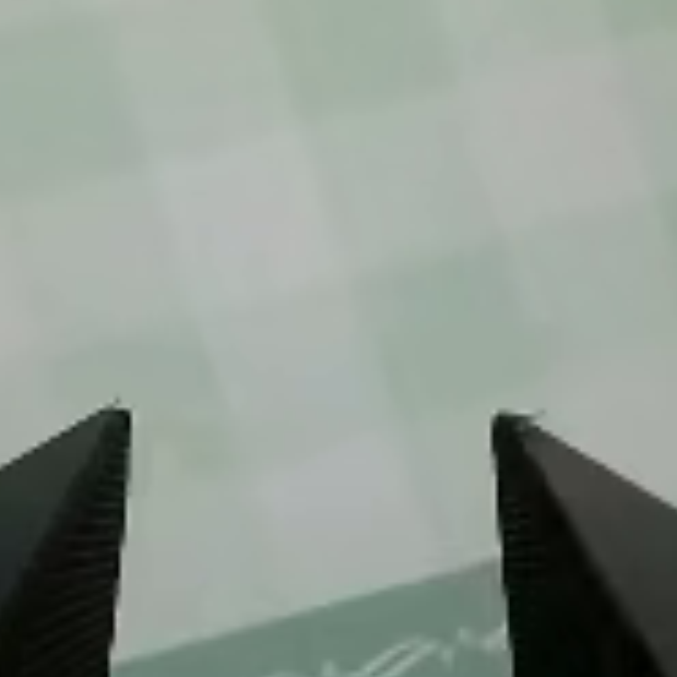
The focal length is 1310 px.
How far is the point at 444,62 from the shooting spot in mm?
317

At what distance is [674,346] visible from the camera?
0.331m

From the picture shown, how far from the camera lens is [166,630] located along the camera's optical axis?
12.81 inches

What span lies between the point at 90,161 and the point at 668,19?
0.481ft

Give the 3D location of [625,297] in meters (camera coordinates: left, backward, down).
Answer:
(-0.071, -0.328, -0.010)

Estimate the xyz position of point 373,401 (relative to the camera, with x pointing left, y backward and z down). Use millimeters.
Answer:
(-9, -324, 15)

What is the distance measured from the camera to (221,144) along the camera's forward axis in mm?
314

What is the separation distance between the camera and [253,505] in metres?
0.324

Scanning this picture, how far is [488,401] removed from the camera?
1.073 feet

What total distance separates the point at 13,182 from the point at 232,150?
52mm

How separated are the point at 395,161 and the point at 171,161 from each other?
0.054m

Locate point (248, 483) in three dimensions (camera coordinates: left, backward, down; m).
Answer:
(0.022, -0.323, 0.035)

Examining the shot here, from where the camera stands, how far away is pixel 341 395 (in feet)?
1.060

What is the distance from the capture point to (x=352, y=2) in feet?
1.029

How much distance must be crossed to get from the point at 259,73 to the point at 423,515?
0.116 meters

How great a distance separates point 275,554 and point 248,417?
0.113 ft

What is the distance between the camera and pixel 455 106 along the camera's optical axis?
1.046 feet

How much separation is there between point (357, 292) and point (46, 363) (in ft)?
0.252
